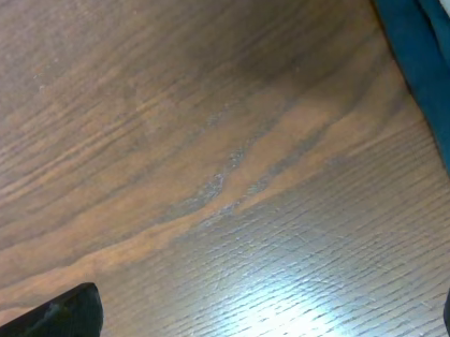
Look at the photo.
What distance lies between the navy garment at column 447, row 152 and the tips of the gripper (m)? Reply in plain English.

Straight-line range from the fingertips to the navy garment: 0.153 m.

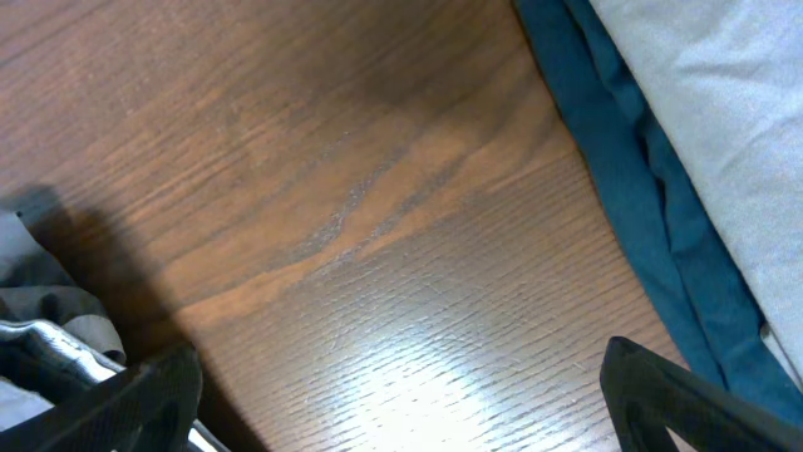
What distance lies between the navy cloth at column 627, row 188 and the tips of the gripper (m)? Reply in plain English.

Straight-line range from the fingertips to the navy cloth at column 627, row 188: 0.159 m.

